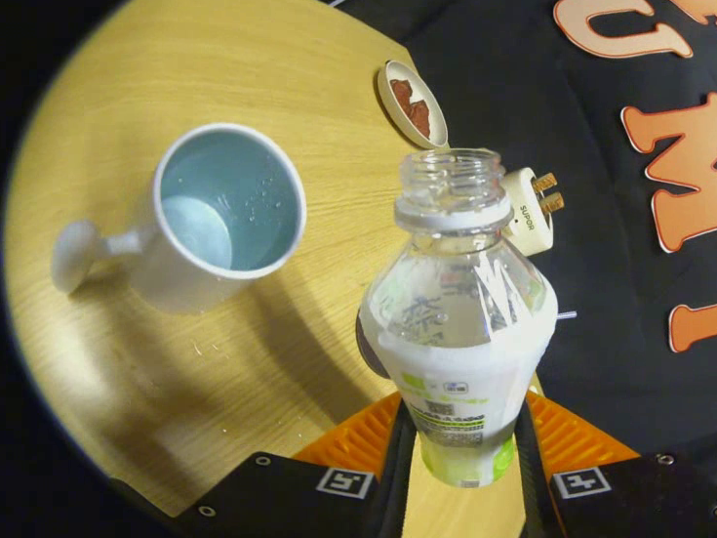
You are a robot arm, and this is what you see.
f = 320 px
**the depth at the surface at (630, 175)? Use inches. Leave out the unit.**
17.1

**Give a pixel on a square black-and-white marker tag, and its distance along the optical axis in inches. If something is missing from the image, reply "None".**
(345, 482), 2.8 inches

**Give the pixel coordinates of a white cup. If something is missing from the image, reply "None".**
(224, 215)

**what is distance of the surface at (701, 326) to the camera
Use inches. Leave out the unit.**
15.3

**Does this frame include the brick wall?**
No

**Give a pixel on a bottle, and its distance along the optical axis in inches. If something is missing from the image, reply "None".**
(458, 327), 3.0 inches

